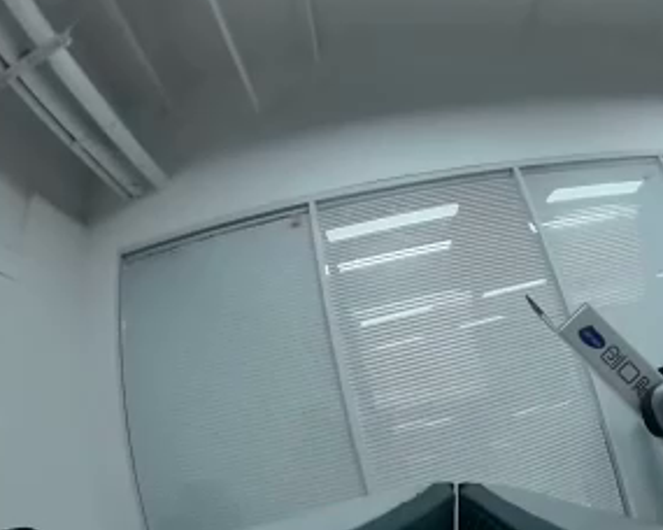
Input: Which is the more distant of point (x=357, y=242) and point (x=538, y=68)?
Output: Point (x=538, y=68).
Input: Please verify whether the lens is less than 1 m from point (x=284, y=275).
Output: No.
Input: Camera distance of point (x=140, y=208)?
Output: 1.98 m.
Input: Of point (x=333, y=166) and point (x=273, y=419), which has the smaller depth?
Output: Point (x=273, y=419).
